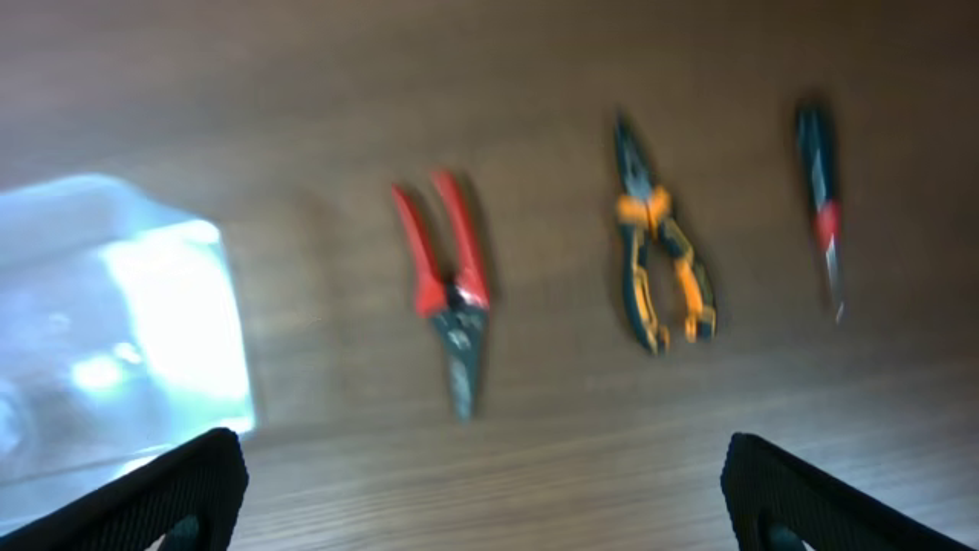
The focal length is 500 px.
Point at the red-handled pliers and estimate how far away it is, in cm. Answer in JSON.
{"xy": [450, 299], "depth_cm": 33.9}
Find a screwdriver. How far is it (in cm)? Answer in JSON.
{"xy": [814, 121], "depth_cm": 33.3}
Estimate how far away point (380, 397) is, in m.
0.352
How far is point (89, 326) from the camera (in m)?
0.364
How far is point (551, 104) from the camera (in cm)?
35.1
